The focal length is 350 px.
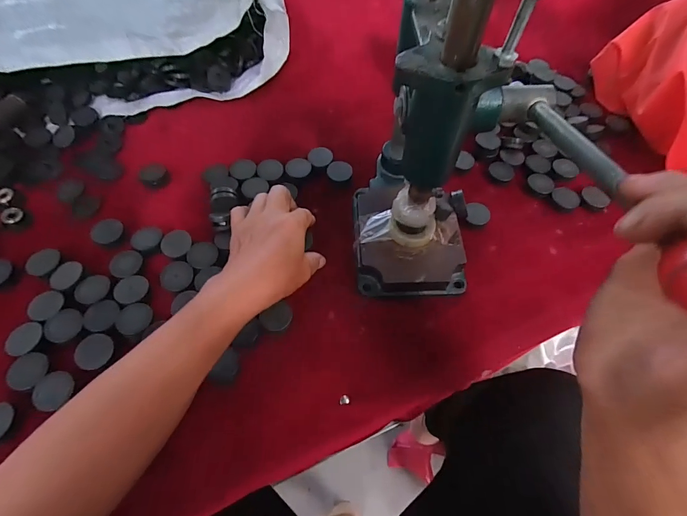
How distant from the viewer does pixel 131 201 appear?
0.43m

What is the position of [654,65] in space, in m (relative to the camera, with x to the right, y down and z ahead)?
(0.423, -0.262, 0.477)

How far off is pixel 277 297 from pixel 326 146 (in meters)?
0.27

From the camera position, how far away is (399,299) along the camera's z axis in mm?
385

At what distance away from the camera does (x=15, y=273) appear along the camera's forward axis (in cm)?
37.0

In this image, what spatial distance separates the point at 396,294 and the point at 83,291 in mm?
324

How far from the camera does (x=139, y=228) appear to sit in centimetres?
40.3

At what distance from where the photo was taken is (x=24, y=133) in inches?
18.68

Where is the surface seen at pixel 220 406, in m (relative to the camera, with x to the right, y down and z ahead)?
(-0.113, 0.137, 0.326)

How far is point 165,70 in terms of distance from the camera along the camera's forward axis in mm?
513

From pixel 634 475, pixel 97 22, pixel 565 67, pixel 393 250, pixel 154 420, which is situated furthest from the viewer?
pixel 565 67

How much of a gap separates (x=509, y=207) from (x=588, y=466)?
0.30 meters

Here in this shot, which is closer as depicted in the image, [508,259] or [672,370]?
[672,370]

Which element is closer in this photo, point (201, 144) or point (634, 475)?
point (634, 475)

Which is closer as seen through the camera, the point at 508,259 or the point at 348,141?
the point at 508,259

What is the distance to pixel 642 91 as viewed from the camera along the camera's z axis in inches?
19.15

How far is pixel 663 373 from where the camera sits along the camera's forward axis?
0.488 ft

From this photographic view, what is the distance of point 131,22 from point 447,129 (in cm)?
45.5

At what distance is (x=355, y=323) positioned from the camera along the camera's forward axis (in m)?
0.37

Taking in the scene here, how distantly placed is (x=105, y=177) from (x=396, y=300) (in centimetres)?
39.0

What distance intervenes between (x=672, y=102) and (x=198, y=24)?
0.61 metres

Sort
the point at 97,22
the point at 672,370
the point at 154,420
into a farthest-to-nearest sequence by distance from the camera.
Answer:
the point at 97,22 → the point at 154,420 → the point at 672,370

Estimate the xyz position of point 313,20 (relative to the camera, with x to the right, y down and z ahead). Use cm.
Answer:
(-5.1, -40.5, 60.1)
